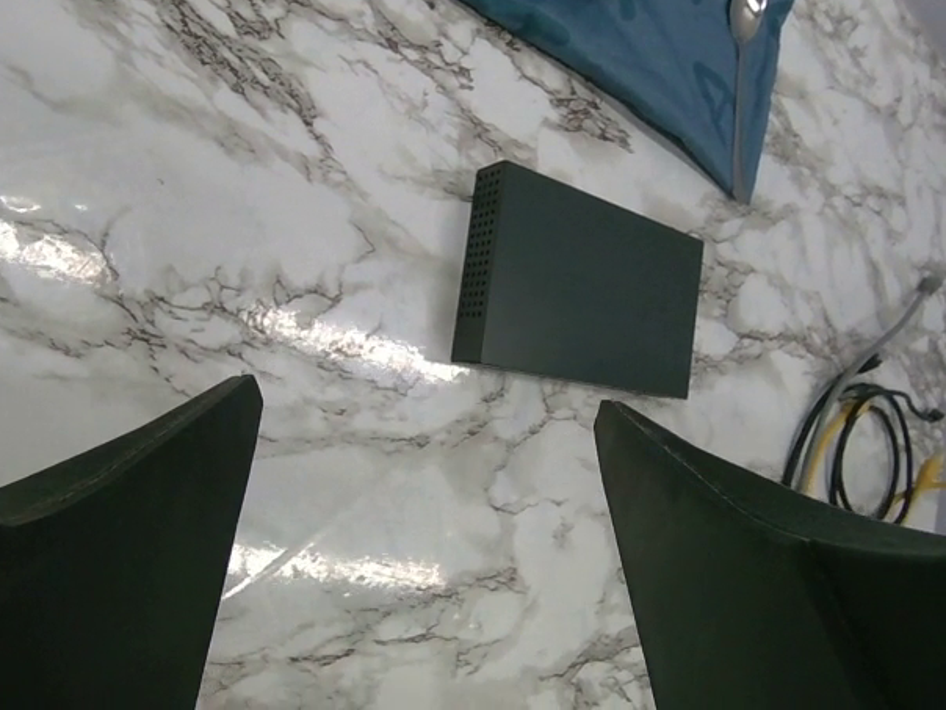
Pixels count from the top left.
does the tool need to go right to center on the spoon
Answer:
yes
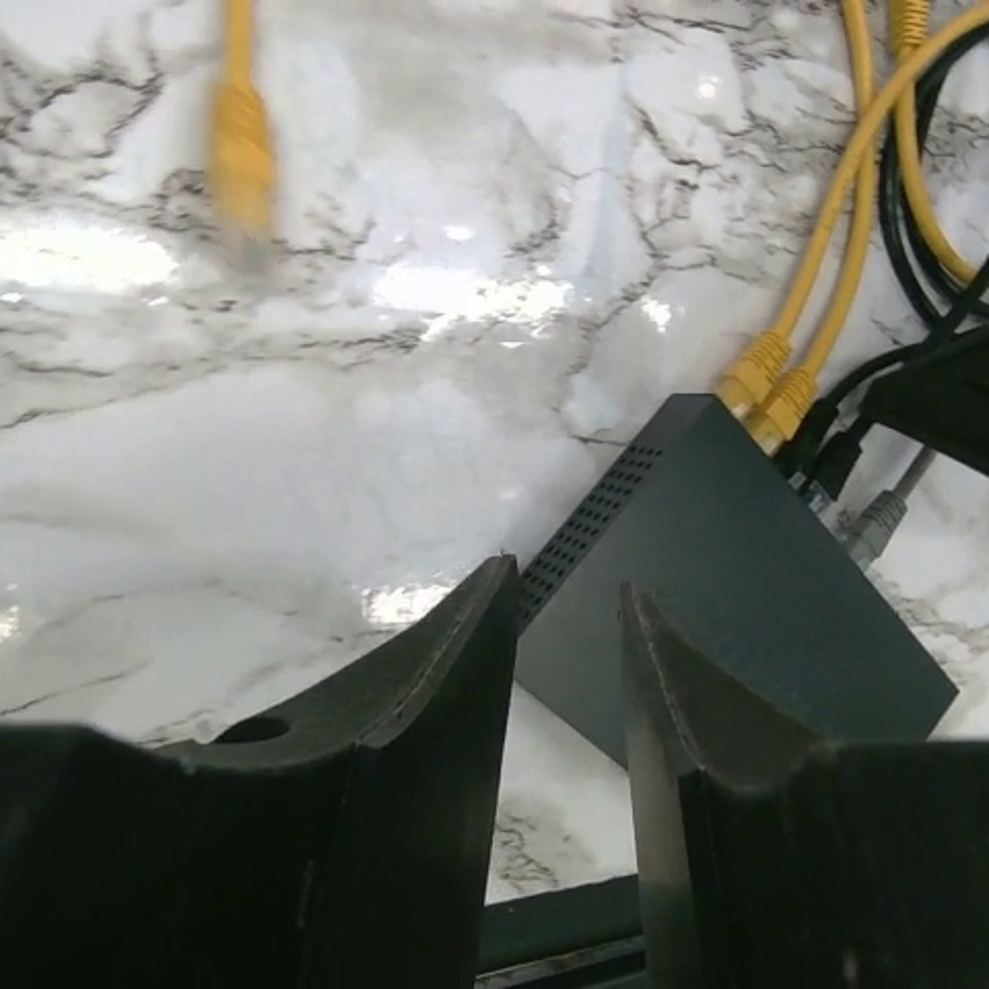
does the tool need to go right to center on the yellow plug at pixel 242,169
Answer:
no
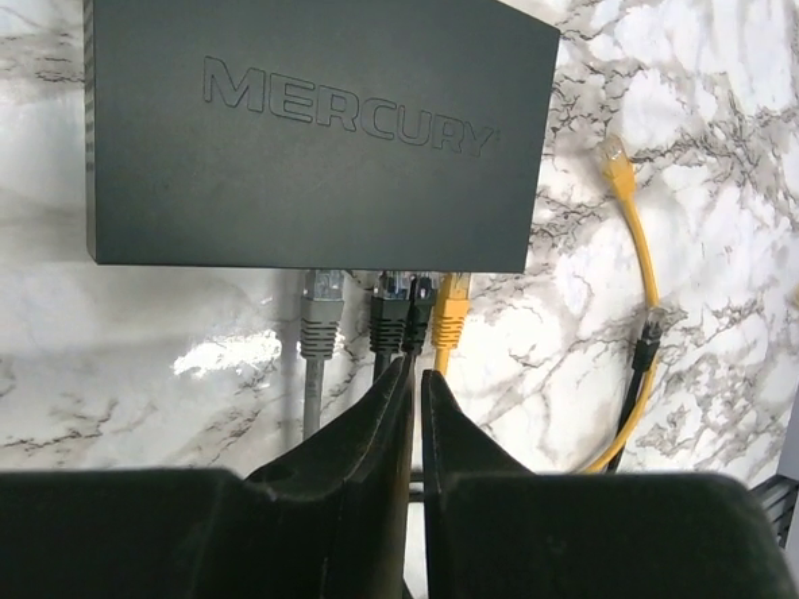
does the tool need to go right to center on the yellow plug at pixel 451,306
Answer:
yes
